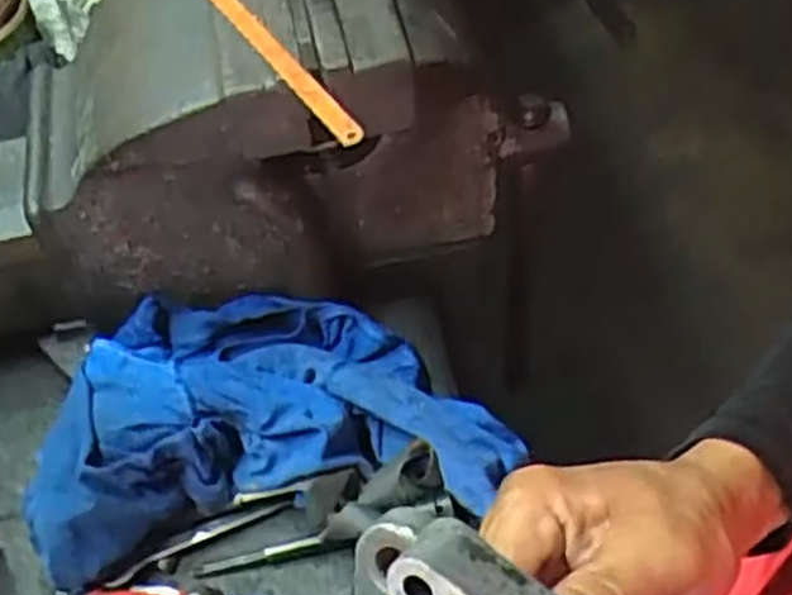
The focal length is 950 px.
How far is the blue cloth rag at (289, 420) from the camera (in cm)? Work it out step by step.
Opposite edges: (28, 537), (524, 442)
Actual span ≈ 33.8 cm
Span in pixels = √((524 - 28)² + (537 - 442)²) = 505 px
Distance from the camera = focal length × actual span / span in pixels = 950 × 33.8 / 505 = 63.6 cm
